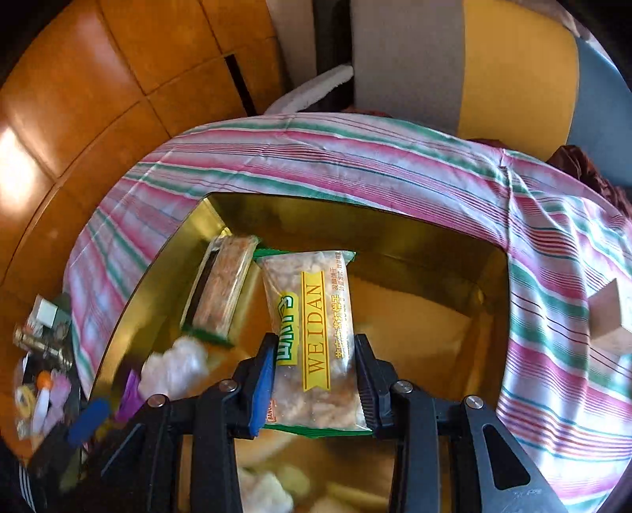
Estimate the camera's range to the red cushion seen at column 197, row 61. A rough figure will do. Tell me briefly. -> This photo doesn't show any red cushion.
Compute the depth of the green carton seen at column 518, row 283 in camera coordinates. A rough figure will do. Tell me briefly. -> I'd need a view that shows the green carton, and this one doesn't.
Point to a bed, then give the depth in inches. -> I can't spot any bed.
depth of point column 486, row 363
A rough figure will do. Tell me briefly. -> I'd say 5 inches.
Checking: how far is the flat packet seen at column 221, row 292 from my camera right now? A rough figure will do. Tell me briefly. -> The camera is 8 inches from the flat packet seen at column 221, row 292.
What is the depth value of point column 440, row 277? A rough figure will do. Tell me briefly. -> It's 7 inches away.
